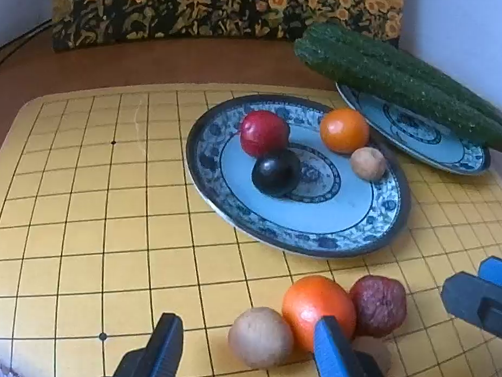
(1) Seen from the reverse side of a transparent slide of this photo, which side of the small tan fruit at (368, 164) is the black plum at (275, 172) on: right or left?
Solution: right
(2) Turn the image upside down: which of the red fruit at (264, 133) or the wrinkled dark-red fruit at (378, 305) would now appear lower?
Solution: the red fruit
